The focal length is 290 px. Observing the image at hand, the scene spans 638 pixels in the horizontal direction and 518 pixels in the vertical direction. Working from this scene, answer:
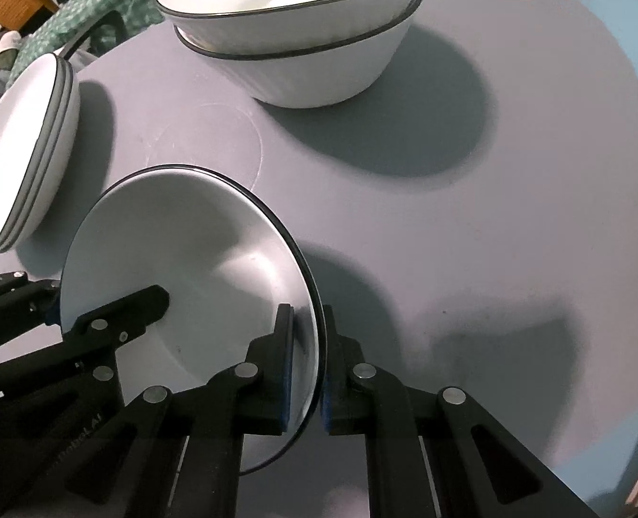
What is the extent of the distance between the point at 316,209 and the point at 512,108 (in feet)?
0.500

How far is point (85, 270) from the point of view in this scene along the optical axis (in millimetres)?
100

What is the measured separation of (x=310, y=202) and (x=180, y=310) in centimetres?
9.2

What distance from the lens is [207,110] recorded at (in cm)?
16.9

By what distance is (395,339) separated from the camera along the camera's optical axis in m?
0.153

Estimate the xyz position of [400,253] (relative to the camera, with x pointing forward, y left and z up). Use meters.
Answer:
(0.154, -0.044, 0.003)

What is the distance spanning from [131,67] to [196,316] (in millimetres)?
229

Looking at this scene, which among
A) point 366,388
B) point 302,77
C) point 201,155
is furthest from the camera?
point 201,155

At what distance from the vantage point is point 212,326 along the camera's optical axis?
14.2cm

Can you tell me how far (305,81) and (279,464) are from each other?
0.219 meters

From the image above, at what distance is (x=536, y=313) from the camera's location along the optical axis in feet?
0.471

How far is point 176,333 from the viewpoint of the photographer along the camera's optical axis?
0.459 ft

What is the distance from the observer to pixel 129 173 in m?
0.175

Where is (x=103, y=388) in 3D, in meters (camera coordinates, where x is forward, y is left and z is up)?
(0.070, 0.070, -0.044)

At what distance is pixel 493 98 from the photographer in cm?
14.9

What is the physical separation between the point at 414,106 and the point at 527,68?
0.114 meters

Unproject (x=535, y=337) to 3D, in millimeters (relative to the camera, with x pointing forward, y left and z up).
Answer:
(143, -136, -51)

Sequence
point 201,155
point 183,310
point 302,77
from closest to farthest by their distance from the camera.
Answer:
point 302,77
point 183,310
point 201,155

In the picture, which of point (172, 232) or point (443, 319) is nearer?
point (172, 232)

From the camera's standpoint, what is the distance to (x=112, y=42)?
2.860 ft

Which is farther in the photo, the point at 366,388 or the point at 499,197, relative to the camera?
the point at 499,197

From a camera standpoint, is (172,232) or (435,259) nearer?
(172,232)

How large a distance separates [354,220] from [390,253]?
1.04 inches
